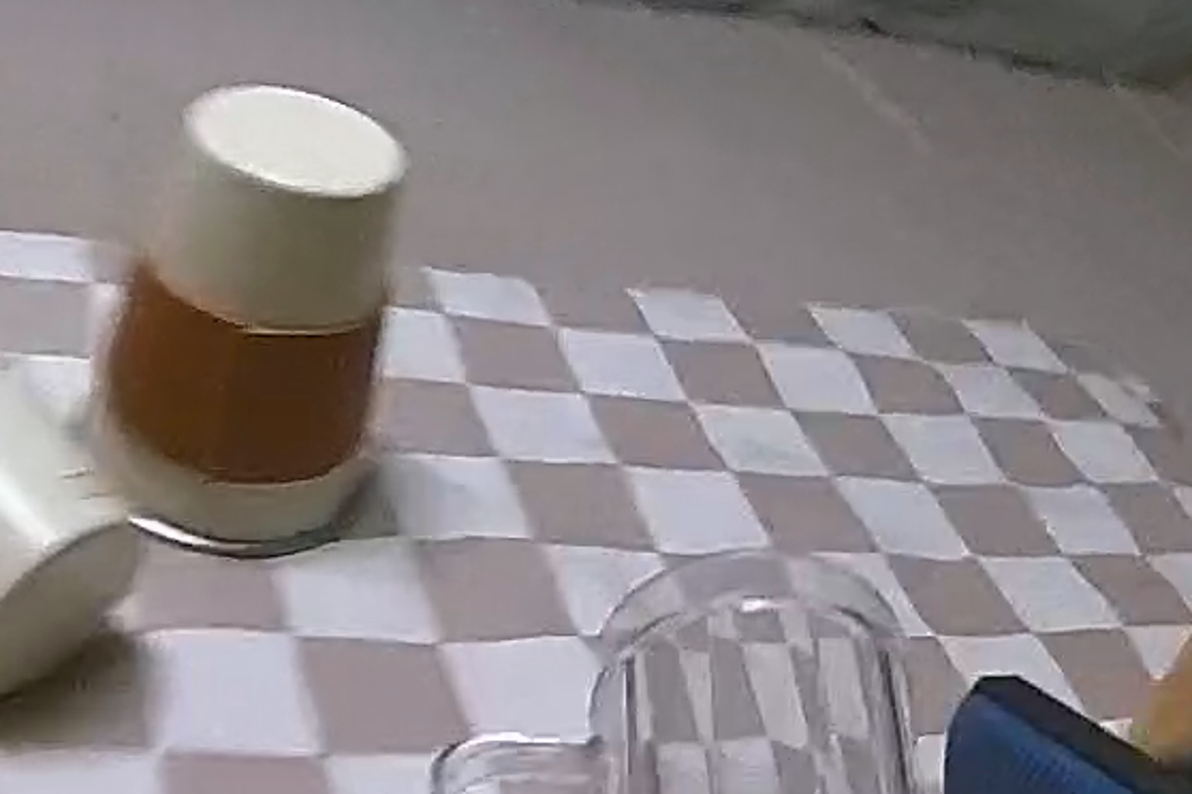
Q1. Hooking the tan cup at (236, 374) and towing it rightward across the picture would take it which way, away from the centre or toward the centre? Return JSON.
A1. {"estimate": "toward the centre"}

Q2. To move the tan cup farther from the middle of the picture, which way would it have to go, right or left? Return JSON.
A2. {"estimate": "left"}

